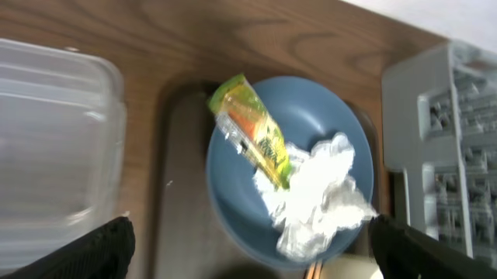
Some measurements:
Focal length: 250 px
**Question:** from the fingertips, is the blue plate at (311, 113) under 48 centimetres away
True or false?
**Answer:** true

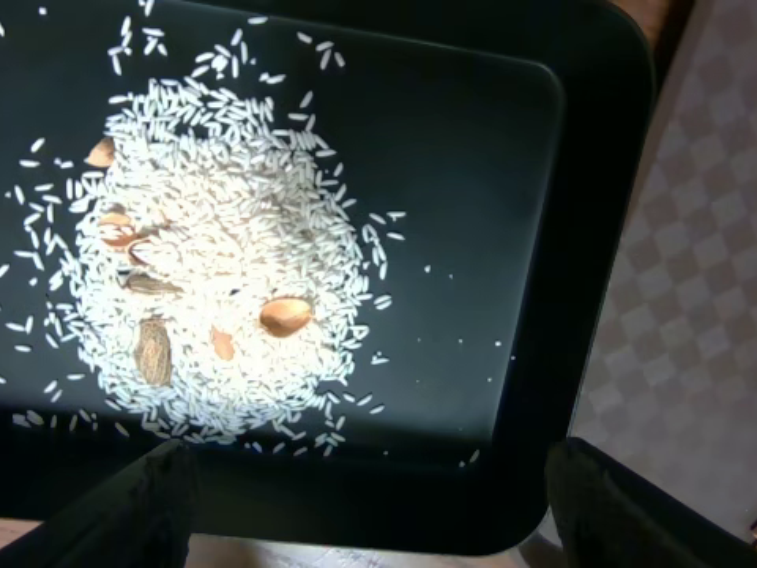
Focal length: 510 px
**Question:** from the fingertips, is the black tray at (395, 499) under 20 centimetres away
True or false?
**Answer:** true

